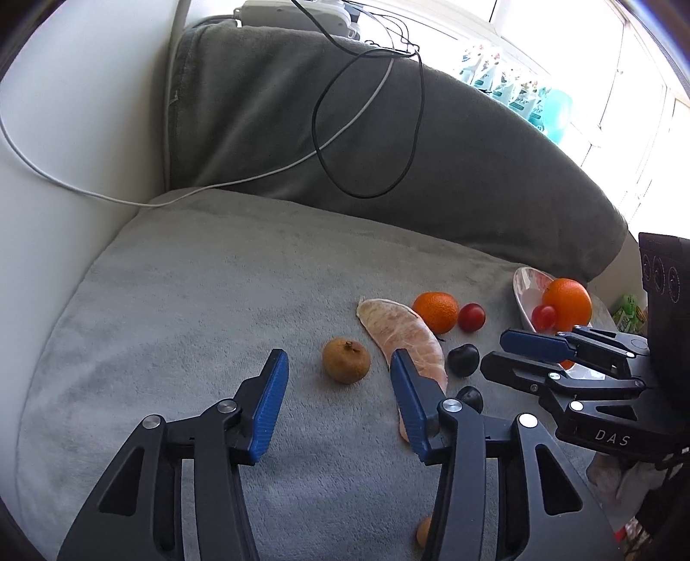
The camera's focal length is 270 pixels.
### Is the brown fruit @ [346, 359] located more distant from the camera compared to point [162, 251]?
no

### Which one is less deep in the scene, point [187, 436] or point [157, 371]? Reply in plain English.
Of point [157, 371] and point [187, 436], the one nearer the lens is point [187, 436].

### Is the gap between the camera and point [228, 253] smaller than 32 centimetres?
yes

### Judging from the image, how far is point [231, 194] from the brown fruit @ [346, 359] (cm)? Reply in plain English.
The actual distance between point [231, 194] and the brown fruit @ [346, 359] is close to 21.9 centimetres.

